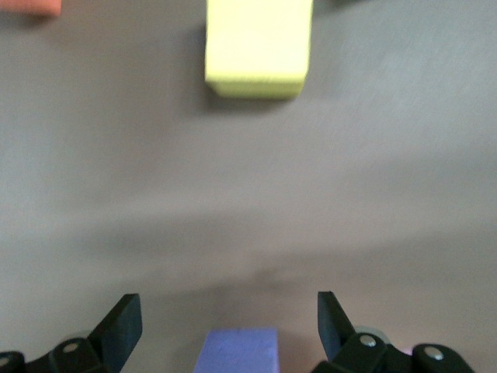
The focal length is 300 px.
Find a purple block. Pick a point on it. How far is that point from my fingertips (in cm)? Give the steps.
Where the fingertips would meet: at (230, 297), depth ≈ 16.4 cm
Purple block: at (237, 350), depth ≈ 21.9 cm
Ahead = object depth − fingertip depth = 21.9 − 16.4 = 5.5 cm
Right of the fingertips ≈ 0.1 cm
Down from the fingertips ≈ 5.9 cm
Total distance = √(ahead² + right² + down²) = √(5.5² + 0.1² + 5.9²) = 8.1 cm
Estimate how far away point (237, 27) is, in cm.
16.8
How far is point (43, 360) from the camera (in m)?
0.103
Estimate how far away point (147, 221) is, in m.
0.248
